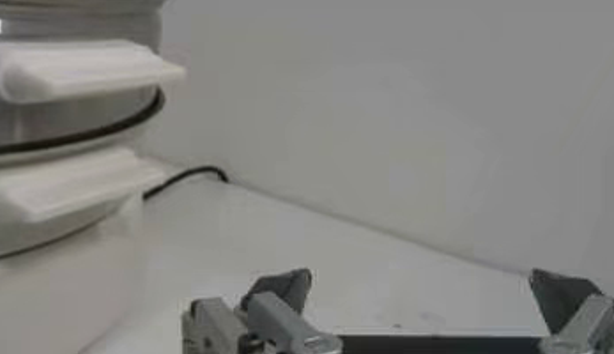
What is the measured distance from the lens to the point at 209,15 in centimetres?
64.6

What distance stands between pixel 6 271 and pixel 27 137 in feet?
0.233

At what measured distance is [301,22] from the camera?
592 millimetres

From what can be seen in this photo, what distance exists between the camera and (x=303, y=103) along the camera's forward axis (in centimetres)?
61.3

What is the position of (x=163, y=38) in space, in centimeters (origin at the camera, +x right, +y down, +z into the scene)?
(-15.9, -15.7, 68.7)

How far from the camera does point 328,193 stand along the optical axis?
0.625 m

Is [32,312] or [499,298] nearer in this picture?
[32,312]

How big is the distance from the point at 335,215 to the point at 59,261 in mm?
328

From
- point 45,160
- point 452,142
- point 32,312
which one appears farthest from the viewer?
point 452,142

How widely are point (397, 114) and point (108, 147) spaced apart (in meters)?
0.303

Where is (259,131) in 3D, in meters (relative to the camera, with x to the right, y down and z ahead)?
(-0.049, -0.049, 0.649)

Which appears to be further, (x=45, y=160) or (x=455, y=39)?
(x=455, y=39)

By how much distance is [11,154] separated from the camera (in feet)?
0.942

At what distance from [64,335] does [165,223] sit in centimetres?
21.8

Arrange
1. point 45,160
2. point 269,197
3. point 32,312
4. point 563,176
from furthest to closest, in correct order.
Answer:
point 269,197, point 563,176, point 32,312, point 45,160

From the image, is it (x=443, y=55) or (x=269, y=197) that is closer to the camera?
(x=443, y=55)

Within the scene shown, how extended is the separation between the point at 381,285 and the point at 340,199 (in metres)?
0.137

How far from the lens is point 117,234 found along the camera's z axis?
0.383 m

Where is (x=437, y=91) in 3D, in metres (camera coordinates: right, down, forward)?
(0.123, -0.080, 0.537)

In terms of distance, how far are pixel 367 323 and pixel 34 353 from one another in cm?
22.0

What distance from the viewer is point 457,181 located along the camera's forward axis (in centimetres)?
55.0

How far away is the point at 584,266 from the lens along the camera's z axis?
509 millimetres

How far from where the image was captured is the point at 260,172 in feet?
2.170
